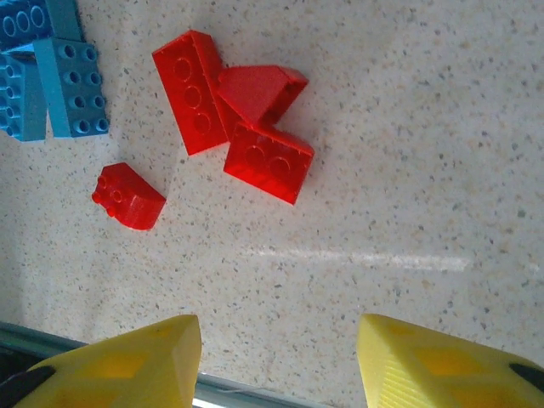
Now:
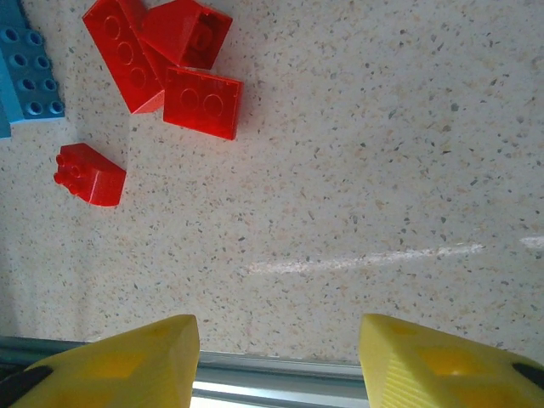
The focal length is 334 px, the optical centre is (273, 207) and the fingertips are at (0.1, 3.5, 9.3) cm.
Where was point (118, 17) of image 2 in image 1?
[191, 62]
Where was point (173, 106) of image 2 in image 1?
[235, 158]
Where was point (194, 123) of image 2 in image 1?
[254, 178]
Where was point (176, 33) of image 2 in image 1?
[256, 96]
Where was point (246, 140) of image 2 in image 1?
[300, 198]
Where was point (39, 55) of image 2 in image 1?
[92, 72]
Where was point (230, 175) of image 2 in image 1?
[278, 226]
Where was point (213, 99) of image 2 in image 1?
[281, 162]
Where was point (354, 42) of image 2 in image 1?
[432, 132]
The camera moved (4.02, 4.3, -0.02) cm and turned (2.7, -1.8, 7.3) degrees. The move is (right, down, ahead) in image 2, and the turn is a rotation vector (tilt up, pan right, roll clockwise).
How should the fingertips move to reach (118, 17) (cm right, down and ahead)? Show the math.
Match in image 1: (191, 62)
Lens distortion: small
Without the rotation = (191, 62) rotated by (-2.7, 1.8, -7.3) degrees = (187, 92)
Parallax in y = 92 − 17 = 75 px
Pixels from centre = 92 − 207 = -115 px
Depth = (focal length × move down − pixels from centre × move ahead) ÷ parallax = (334 × 4.3 − (-115) × (-0.02)) ÷ 75 = (1436.2 − 2.3) ÷ 75 = 1433.9 ÷ 75 = 19.1 cm
Right of the camera ≈ -9.0 cm
Down from the camera ≈ -11.0 cm
Offset = (right, down, depth) − fingertips = (-9.0, -11.0, 19.1) − (0.1, 3.5, 9.3) = (-9.1, -14.5, 9.8) cm
Would closing now pinch that exact spot? no
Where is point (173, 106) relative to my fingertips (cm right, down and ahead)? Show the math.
Match in image 1: (235, 158)
Lens distortion: small
Without the rotation = (235, 158) rotated by (-2.7, 1.8, -7.3) degrees = (241, 179)
Parallax in y = 179 − 106 = 73 px
Pixels from centre = 179 − 207 = -28 px
Depth = (focal length × move down − pixels from centre × move ahead) ÷ parallax = (334 × 4.3 − (-28) × (-0.02)) ÷ 73 = (1436.2 − 0.56) ÷ 73 = 1435.64 ÷ 73 = 19.7 cm
Right of the camera = (x − centre x) × depth ÷ focal length = (173 − 273) × 19.7 ÷ 334 = -5.9 cm
Down from the camera = (y − centre y) × depth ÷ focal length = (106 − 207) × 19.7 ÷ 334 = -6.0 cm
Offset = (right, down, depth) − fingertips = (-5.9, -6.0, 19.7) − (0.1, 3.5, 9.3) = (-6.0, -9.5, 10.4) cm
Would closing now pinch that exact spot? no
